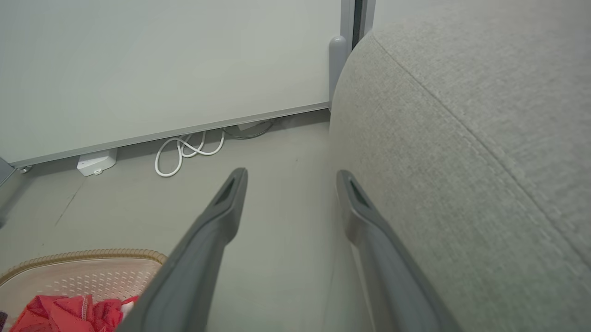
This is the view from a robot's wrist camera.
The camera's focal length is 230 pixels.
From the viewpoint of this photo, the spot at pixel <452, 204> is 11.3 centimetres away.
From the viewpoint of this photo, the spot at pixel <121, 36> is 41.9 centimetres away.
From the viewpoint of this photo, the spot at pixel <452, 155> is 12.0 centimetres away.
